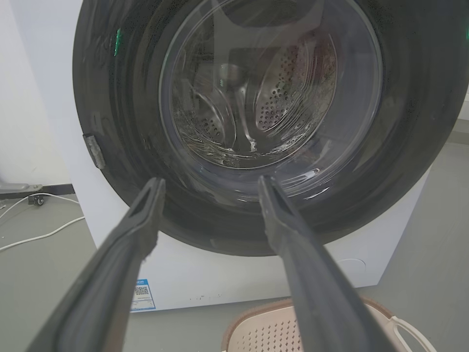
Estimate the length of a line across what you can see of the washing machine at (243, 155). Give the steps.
True size ~ 53.8 cm
Edges: (62, 155), (436, 155)
Size in pixels = 436 - 62 = 374 px
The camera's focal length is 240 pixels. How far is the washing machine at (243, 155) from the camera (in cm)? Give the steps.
Distance = focal length * true size / size in pixels = 240 * 53.8 / 374 = 34.5 cm
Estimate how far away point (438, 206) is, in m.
0.827
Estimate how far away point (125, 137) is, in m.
0.316
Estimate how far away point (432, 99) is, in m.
0.303
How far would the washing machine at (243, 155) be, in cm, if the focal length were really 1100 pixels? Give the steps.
Distance = focal length * true size / size in pixels = 1100 * 53.8 / 374 = 158.2 cm
